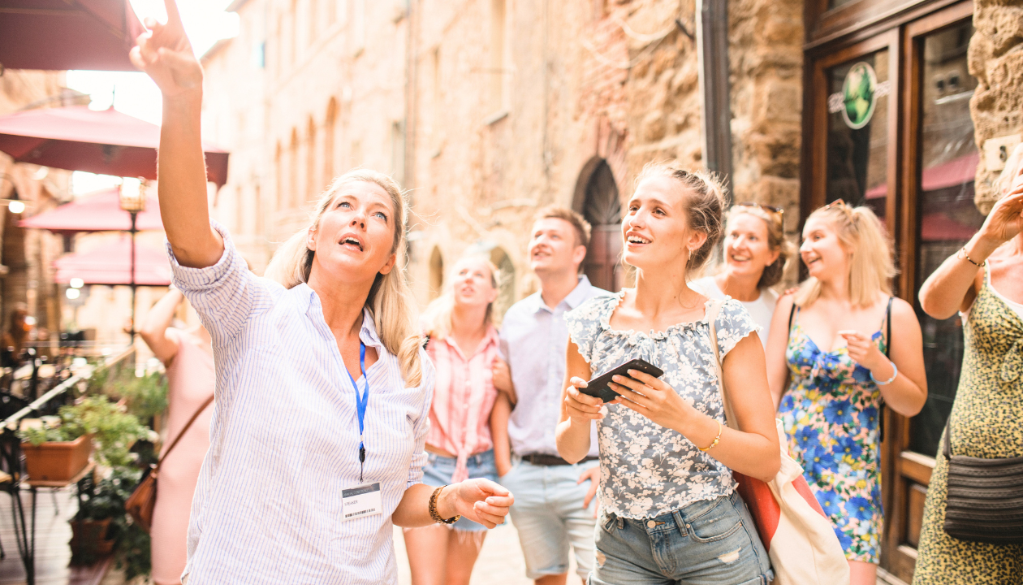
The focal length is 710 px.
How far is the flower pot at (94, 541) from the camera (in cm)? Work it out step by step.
Opposite edges: (89, 519), (89, 564)
True span ≈ 28.2 cm
Apparent span = 564 - 519 = 45 px
Depth = focal length * true span / apparent span = 710 * 28.2 / 45 = 444.9 cm
